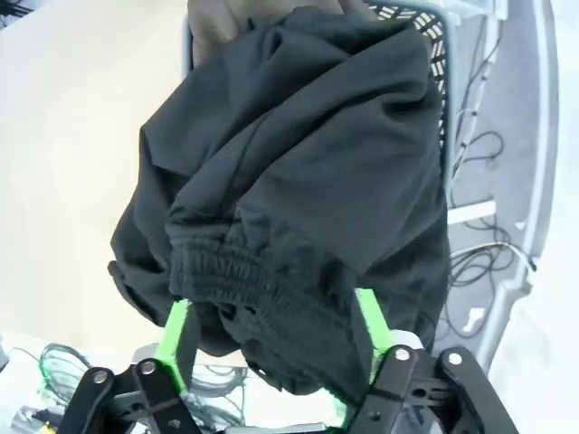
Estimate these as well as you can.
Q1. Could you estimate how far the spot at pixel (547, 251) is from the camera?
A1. ~119.7 cm

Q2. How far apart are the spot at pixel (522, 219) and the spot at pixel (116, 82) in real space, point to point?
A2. ~164.8 cm

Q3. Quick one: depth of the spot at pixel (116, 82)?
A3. ~35.8 cm

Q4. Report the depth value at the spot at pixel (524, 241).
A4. ~133.7 cm

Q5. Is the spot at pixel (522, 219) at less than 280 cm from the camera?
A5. yep

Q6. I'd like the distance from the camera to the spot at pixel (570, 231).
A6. ~104.3 cm

